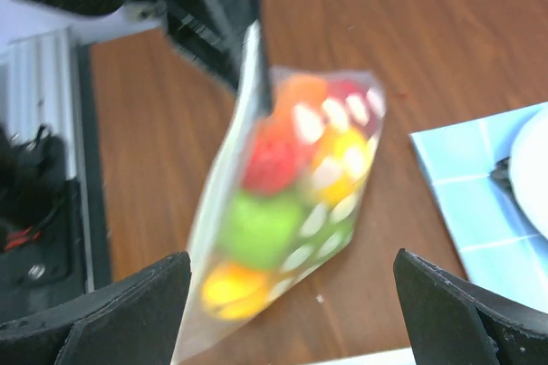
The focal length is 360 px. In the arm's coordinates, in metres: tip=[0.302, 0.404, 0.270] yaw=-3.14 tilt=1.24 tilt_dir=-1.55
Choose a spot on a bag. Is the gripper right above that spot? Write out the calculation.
Bag: at (320, 133)
Going straight down, the gripper lands at: (306, 315)
Error right in the picture ≈ 0.015 m
Error up in the picture ≈ 0.110 m
Picture right, in the arm's axes = (cos(yaw), sin(yaw)) = (cos(-3.14), sin(-3.14)) = (-1.000, -0.002)
Picture up, in the arm's axes = (-sin(yaw), cos(yaw)) = (0.002, -1.000)
Move = error right · picture right + error up · picture up = 0.015 · (-1.000, -0.002) + 0.110 · (0.002, -1.000) = (-0.015, -0.110) m
Goal = tip + move = (0.302, 0.404) + (-0.015, -0.110) = (0.287, 0.294) m
Length of the move = √((-0.015)² + (-0.110)²) = 0.111 m
Lined up (within 0.02 m)? 0.111 ≥ 0.02, so no
